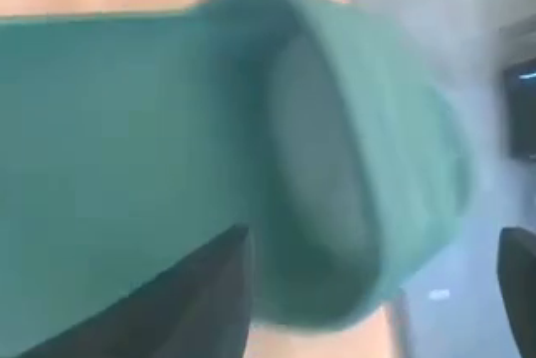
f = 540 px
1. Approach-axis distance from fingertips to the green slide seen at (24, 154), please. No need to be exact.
4 cm forward.
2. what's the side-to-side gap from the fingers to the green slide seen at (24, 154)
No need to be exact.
Estimate: 9 cm to the left.
